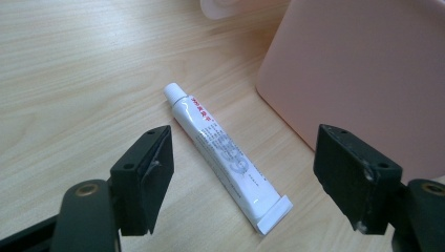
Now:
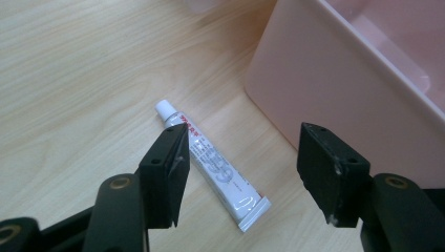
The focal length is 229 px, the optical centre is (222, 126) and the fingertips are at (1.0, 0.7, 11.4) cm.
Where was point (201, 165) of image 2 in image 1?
[213, 151]
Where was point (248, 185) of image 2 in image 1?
[265, 181]
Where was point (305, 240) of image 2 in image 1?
out of view
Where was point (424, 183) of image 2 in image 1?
out of view
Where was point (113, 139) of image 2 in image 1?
[112, 120]
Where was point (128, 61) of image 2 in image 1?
[138, 52]
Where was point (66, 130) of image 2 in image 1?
[58, 106]
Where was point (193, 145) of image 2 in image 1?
[205, 129]
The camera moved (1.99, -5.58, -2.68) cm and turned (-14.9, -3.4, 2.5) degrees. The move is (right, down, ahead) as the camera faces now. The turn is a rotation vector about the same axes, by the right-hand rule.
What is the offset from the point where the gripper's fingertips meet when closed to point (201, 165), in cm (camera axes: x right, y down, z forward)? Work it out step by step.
In image 1: (213, 151)
Lens distortion: small
Without the rotation = (213, 151) rotated by (14.9, 3.4, -2.5) degrees = (226, 91)
Shift in y = 91 - 165 = -74 px
Pixels from centre = 91 - 126 = -35 px
Depth = (focal length * move down - pixels from centre * move ahead) / shift = (229 * (-5.58) - (-35) * (-2.68)) / (-74) = (-1277.82 - 93.8) / (-74) = -1371.62 / (-74) = 18.5 cm
Right of the camera = (x - centre x) * depth / focal length = (201 - 222) * 18.5 / 229 = -1.7 cm
Down from the camera = (y - centre y) * depth / focal length = (165 - 126) * 18.5 / 229 = 3.2 cm
Offset = (right, down, depth) - fingertips = (-1.7, 3.2, 18.5) - (1.0, 0.7, 11.4) = (-2.7, 2.5, 7.1) cm
Between the fingers? no
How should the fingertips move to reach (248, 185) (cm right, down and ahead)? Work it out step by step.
In image 1: (265, 181)
Lens distortion: small
Without the rotation = (265, 181) rotated by (14.9, 3.4, -2.5) degrees = (279, 119)
Shift in y = 119 - 185 = -66 px
Pixels from centre = 119 - 126 = -7 px
Depth = (focal length * move down - pixels from centre * move ahead) / shift = (229 * (-5.58) - (-7) * (-2.68)) / (-66) = (-1277.82 - 18.76) / (-66) = -1296.58 / (-66) = 19.6 cm
Right of the camera = (x - centre x) * depth / focal length = (248 - 222) * 19.6 / 229 = 2.2 cm
Down from the camera = (y - centre y) * depth / focal length = (185 - 126) * 19.6 / 229 = 5.0 cm
Offset = (right, down, depth) - fingertips = (2.2, 5.0, 19.6) - (1.0, 0.7, 11.4) = (1.2, 4.3, 8.2) cm
Between the fingers? no
